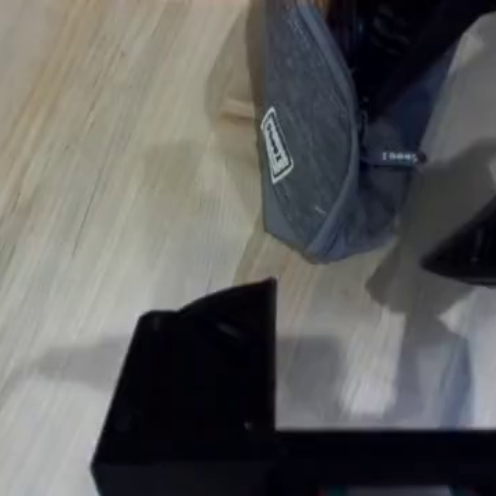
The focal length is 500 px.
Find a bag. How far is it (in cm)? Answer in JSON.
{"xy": [342, 159], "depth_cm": 24.2}
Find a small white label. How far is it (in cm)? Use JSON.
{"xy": [280, 163], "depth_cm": 27.6}
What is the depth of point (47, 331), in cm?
27.9
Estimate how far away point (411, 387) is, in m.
0.297
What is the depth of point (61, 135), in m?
0.303
